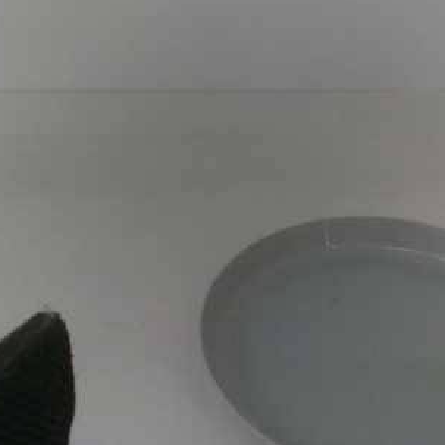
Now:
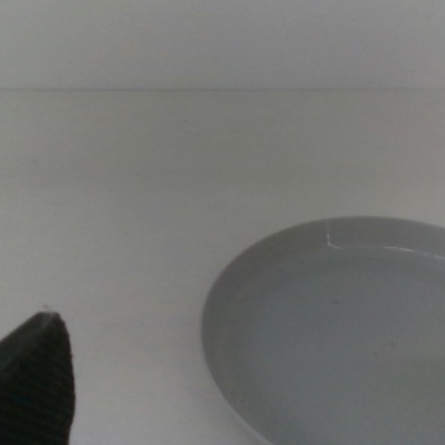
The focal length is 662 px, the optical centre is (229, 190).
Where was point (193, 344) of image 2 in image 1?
[193, 343]
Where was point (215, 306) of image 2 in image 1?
[214, 305]
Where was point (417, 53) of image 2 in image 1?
[415, 55]
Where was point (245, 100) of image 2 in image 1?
[245, 102]
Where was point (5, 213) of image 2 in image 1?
[6, 214]
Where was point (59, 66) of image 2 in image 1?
[59, 68]
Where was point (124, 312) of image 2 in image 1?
[124, 311]
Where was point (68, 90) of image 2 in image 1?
[68, 92]
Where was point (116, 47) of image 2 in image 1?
[116, 49]
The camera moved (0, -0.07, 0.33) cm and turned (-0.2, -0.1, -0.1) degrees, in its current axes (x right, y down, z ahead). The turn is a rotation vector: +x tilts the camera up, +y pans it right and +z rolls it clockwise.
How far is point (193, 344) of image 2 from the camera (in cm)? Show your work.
Same point in image 1: (193, 343)
Lens distortion: small
With the camera's turn undone = (193, 343) rotated by (0.2, 0.1, 0.1) degrees = (194, 340)
Shift in y = 340 - 344 = -4 px, too small to triangulate
Depth by eye ≈ 34.1 cm
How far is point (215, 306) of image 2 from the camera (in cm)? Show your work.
Same point in image 1: (214, 305)
Lens distortion: small
With the camera's turn undone = (214, 305) rotated by (0.2, 0.1, 0.1) degrees = (215, 303)
Shift in y = 303 - 306 = -3 px, too small to triangulate
Depth by eye ≈ 35.1 cm
